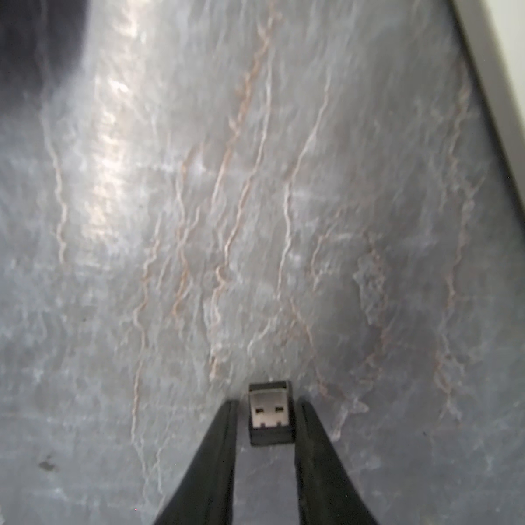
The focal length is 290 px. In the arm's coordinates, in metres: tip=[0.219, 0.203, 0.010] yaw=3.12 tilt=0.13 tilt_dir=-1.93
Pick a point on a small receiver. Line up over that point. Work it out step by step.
Small receiver: at (270, 411)
Where the gripper would land: (263, 423)
Error right in the picture ≈ 0.002 m
Error up in the picture ≈ 0.007 m
Picture right, in the arm's axes = (cos(yaw), sin(yaw)) = (cos(3.12), sin(3.12)) = (-1.000, 0.022)
Picture up, in the arm's axes = (-sin(yaw), cos(yaw)) = (-0.022, -1.000)
Move = error right · picture right + error up · picture up = 0.002 · (-1.000, 0.022) + 0.007 · (-0.022, -1.000) = (-0.002, -0.007) m
Target = tip + move = (0.219, 0.203) + (-0.002, -0.007) = (0.217, 0.196) m
Distance to move = √((-0.002)² + (-0.007)²) = 0.007 m
Lined up already (within 0.02 m)? 0.007 < 0.02, so yes
